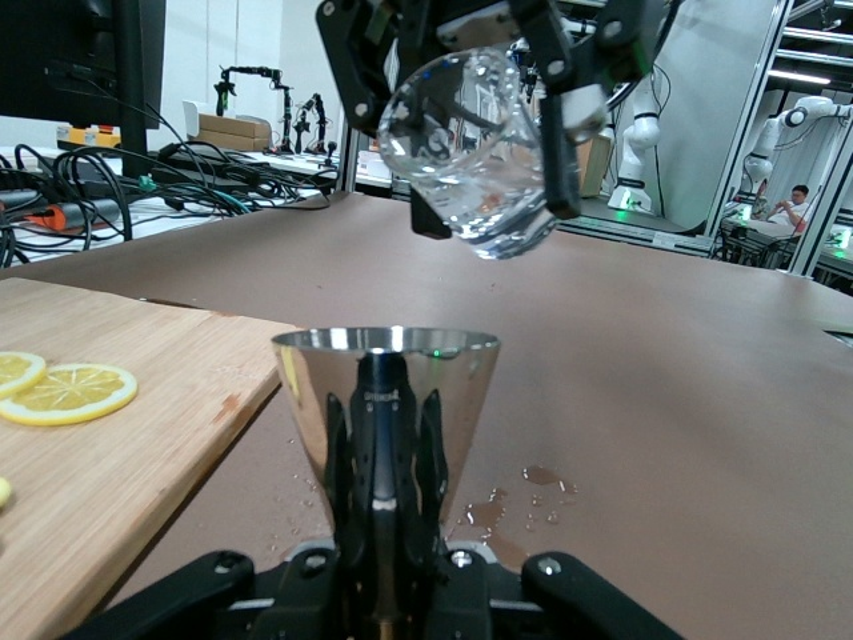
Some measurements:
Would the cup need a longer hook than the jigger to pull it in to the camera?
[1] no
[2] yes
2
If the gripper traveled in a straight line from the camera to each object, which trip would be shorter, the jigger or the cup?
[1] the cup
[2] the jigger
2
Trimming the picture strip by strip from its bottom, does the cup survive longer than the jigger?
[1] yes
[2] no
1
